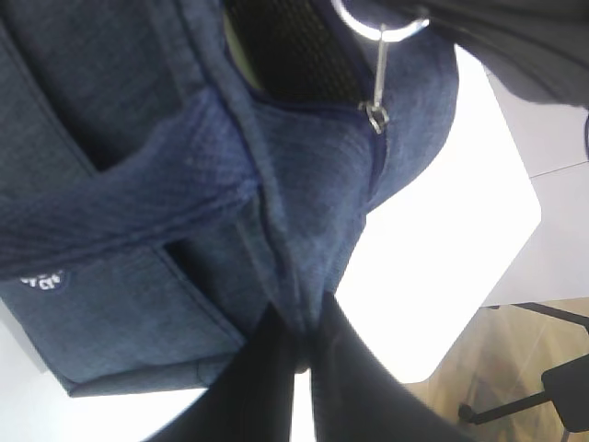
What's the z-distance of the point at 487,118 from the camera, in centimetres? Digits only.
65.9
Is the point at 193,205 nearer than 4 centimetres to the camera or not?
no
More than 260 centimetres between the camera and the point at 546,183?
no
distance camera the point at 242,390
(Unit: centimetres) Digits only.
7.4
